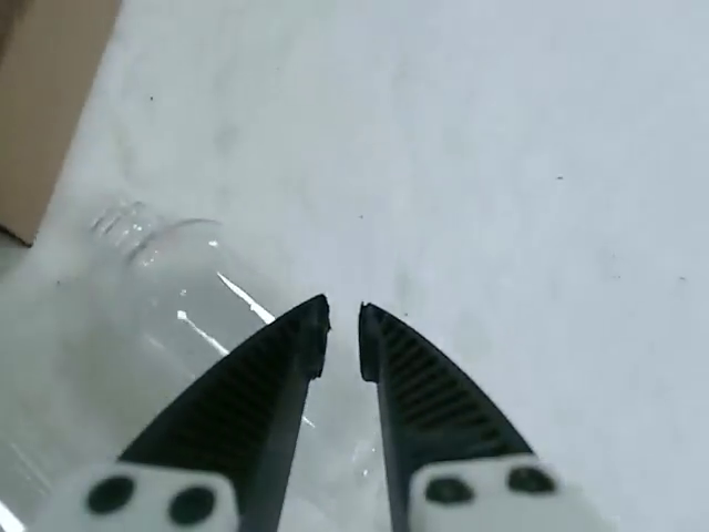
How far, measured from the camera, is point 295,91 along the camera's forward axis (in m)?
0.181

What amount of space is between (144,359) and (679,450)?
195 mm

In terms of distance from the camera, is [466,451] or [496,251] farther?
[496,251]

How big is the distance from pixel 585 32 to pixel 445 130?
8.9 centimetres

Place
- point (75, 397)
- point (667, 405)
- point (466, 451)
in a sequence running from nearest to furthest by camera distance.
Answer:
point (466, 451)
point (75, 397)
point (667, 405)

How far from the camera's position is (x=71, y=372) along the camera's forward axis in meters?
0.148

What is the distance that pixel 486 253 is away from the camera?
18.8cm

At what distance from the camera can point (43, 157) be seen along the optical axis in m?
0.147

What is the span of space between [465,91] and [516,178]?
0.040 meters

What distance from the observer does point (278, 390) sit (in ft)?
0.340

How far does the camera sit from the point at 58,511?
71mm

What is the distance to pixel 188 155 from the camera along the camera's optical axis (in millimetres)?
168

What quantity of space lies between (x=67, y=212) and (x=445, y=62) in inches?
5.80

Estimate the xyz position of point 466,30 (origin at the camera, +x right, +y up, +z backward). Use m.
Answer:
(0.042, 0.097, -0.206)

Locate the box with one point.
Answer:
[44,100]

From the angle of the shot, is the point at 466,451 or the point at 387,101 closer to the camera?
the point at 466,451

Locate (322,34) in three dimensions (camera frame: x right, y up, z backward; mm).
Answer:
(-16, 87, -189)

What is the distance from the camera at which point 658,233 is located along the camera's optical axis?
8.20 inches
